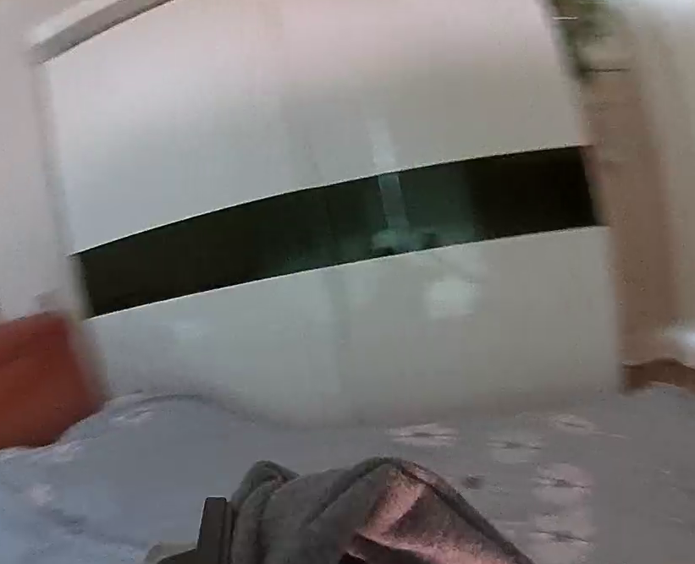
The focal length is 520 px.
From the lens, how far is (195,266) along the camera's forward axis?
75.88 inches

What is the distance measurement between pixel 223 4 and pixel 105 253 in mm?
1138

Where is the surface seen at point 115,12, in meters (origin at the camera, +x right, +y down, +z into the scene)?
(-0.908, -1.211, 1.860)

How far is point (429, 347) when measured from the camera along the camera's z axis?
1.829m

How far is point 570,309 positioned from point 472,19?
3.575 feet

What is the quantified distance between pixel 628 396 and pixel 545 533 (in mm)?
805

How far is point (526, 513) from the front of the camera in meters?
0.924

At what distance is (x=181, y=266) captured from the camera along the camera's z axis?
6.347 ft

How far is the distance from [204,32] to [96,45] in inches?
20.29

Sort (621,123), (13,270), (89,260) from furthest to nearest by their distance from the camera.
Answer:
(621,123), (89,260), (13,270)

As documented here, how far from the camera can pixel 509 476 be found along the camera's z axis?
1111 mm

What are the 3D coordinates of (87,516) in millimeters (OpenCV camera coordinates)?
(-609, 546, 1026)

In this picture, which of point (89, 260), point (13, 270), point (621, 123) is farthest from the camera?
point (621, 123)

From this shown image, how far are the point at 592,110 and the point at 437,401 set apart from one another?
7.828ft

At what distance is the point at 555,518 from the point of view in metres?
0.874

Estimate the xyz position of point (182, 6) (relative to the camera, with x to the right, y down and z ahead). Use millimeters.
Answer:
(-603, -1161, 1841)

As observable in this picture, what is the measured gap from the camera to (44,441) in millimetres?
1433

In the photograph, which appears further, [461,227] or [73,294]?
[73,294]

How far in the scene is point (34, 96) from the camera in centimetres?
191.6

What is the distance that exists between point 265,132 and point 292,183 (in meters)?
0.221

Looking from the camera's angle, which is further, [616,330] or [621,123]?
[621,123]

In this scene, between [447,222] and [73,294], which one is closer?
[447,222]

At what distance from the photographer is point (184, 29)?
184.9cm
